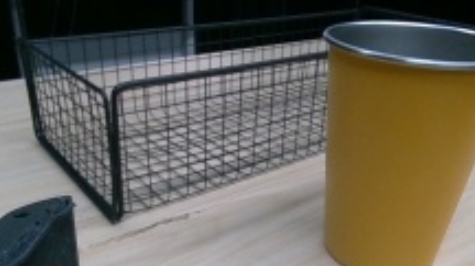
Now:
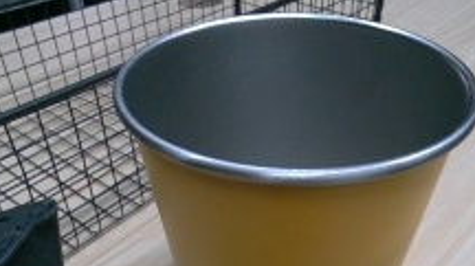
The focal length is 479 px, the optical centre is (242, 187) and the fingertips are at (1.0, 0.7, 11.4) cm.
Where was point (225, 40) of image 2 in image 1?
[375, 34]
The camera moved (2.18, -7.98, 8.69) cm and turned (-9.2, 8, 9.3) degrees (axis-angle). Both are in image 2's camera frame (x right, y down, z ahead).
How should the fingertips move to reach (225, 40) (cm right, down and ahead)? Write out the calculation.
Match in image 1: (375, 34)
Lens distortion: small
With the camera's turn undone = (375, 34) rotated by (9.2, -8, -9.3) degrees = (278, -66)
Disparity in y = -66 - 40 = -106 px
Pixels from centre = -66 - 187 = -253 px
Depth = (focal length · move down - pixels from centre · move ahead) / disparity = (479 · (-7.98) - (-253) · 8.69) / (-106) = (-3822.42 - (-2198.57)) / (-106) = -1623.85 / (-106) = 15.3 cm
Right of the camera = (x - centre x) · depth / focal length = (225 - 242) · 15.3 / 479 = -0.5 cm
Down from the camera = (y - centre y) · depth / focal length = (40 - 187) · 15.3 / 479 = -4.7 cm
Offset = (right, down, depth) - fingertips = (-0.5, -4.7, 15.3) - (1.0, 0.7, 11.4) = (-1.5, -5.4, 3.9) cm
Between the fingers? no
